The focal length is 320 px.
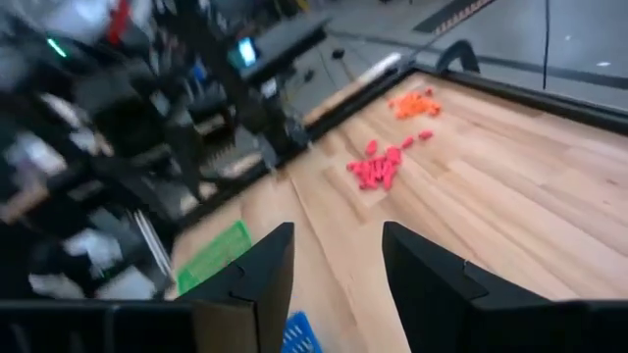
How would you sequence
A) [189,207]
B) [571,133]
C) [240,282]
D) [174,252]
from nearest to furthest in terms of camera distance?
1. [240,282]
2. [571,133]
3. [174,252]
4. [189,207]

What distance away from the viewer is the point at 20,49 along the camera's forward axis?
0.904 ft

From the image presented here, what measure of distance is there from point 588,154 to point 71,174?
1.856 ft

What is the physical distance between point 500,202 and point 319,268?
0.856ft

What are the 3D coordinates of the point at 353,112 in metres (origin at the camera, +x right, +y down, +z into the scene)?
(0.099, -0.161, 0.778)

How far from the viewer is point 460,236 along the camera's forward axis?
39.0 centimetres

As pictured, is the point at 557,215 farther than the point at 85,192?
Yes

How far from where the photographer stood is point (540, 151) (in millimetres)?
419

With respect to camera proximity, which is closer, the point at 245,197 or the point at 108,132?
the point at 108,132

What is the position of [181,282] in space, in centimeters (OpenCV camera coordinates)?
(-23.1, 18.3, 55.2)

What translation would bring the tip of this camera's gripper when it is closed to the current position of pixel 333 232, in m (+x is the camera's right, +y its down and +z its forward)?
(0.021, 0.070, 0.405)

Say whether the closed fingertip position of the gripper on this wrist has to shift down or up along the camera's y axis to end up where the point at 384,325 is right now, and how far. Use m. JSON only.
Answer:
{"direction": "down", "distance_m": 0.148}

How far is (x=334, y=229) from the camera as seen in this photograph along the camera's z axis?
0.519 meters

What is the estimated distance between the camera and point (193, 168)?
0.330 metres

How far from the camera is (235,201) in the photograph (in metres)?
0.778

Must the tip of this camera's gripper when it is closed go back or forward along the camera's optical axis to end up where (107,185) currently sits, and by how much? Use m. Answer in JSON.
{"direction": "forward", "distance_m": 0.194}

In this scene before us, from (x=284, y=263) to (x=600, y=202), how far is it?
402 mm

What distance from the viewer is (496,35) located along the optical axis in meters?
2.439

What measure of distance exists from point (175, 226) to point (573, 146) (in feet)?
2.639

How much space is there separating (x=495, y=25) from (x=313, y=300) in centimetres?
296.0

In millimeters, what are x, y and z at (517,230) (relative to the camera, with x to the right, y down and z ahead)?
(232, 60, 358)

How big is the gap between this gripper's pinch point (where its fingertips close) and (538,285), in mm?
301

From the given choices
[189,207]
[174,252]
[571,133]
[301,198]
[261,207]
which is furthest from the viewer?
[189,207]

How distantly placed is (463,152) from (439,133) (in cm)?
7.6

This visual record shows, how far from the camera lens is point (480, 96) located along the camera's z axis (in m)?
0.568

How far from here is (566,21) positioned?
2130 mm

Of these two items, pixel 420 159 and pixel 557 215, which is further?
pixel 420 159
